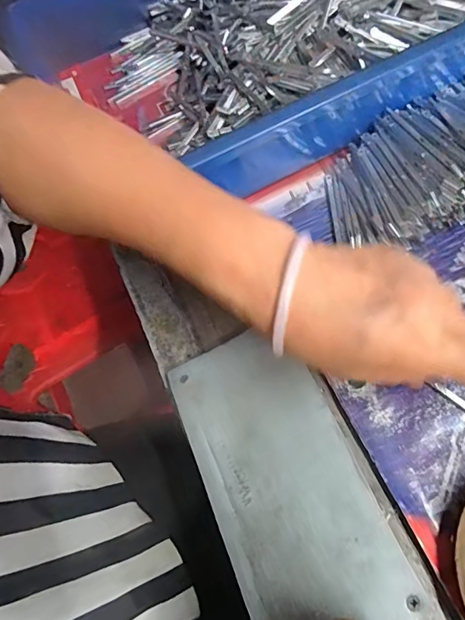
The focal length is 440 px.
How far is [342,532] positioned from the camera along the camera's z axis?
0.258 m

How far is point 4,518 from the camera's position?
27.1cm

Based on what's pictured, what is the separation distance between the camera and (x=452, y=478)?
10.23 inches

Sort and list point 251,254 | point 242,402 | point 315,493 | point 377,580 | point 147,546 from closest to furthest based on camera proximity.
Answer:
1. point 251,254
2. point 377,580
3. point 315,493
4. point 242,402
5. point 147,546

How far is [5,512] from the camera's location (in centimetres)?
27.3

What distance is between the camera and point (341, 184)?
35.7 cm

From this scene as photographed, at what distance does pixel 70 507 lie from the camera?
0.315 metres

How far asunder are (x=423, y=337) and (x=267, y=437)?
13.5cm

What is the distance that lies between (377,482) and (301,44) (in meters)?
0.354

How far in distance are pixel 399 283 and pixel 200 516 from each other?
278 millimetres

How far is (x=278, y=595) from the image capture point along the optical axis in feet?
0.832

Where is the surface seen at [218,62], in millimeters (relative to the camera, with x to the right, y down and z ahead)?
(-9, -224, 402)

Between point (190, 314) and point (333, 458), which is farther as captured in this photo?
point (190, 314)

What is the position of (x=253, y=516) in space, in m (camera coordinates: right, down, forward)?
(0.015, 0.127, 0.275)

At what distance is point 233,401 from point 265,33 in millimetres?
321

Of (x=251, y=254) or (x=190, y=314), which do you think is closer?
(x=251, y=254)

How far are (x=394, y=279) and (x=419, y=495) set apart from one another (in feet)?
0.473

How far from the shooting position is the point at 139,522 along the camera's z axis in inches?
13.84

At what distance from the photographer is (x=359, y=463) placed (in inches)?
10.90

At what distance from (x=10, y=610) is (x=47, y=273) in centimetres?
44.9

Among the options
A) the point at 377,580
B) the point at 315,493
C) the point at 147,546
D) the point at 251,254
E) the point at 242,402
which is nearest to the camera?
the point at 251,254

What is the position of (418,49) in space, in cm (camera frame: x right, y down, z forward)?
(13.9, -19.2, 30.8)
